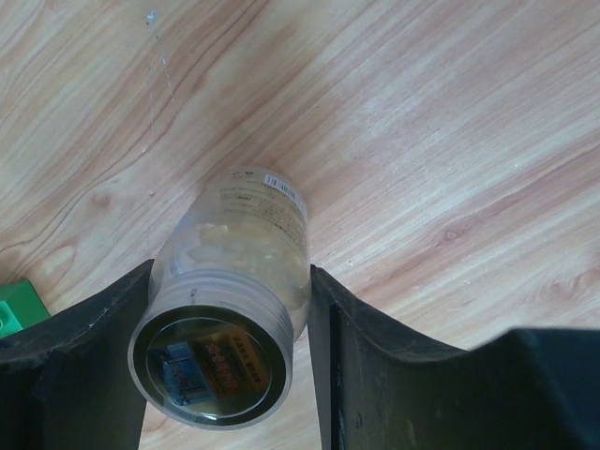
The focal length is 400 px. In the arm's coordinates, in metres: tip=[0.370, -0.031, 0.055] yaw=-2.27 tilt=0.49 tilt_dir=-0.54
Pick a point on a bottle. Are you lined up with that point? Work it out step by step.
Bottle: at (219, 328)
Where the gripper would land: (233, 271)
Offset right in the image ≈ 0.005 m (measured parallel to the ground, though from here the point appears left of the landing spot)
Offset up in the image ≈ 0.014 m (measured parallel to the ground, though from here the point appears below the landing spot)
Image right, in the arm's axes = (cos(yaw), sin(yaw)) = (cos(-2.27), sin(-2.27)) = (-0.644, -0.765)
Image up, in the arm's axes = (-sin(yaw), cos(yaw)) = (0.765, -0.644)
Move = offset right · image right + offset up · image up = 0.005 · (-0.644, -0.765) + 0.014 · (0.765, -0.644) = (0.007, -0.013) m
New position = tip + move = (0.370, -0.031) + (0.007, -0.013) = (0.377, -0.044) m
Length of the move = √(0.007² + (-0.013)²) = 0.015 m
Lined up (within 0.02 m)? 0.015 < 0.02, so yes
